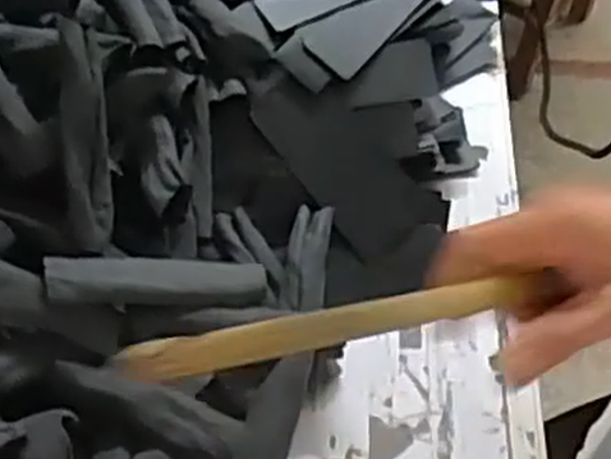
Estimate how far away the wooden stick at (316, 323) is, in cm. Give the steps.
Edges: (117, 370), (564, 283)
Physical size: about 17.5 cm
Apparent size = sqrt((564 - 117)^2 + (370 - 283)^2) = 455 px
Focal length: about 900 px
Depth = focal length * physical size / apparent size = 900 * 17.5 / 455 = 34.6 cm
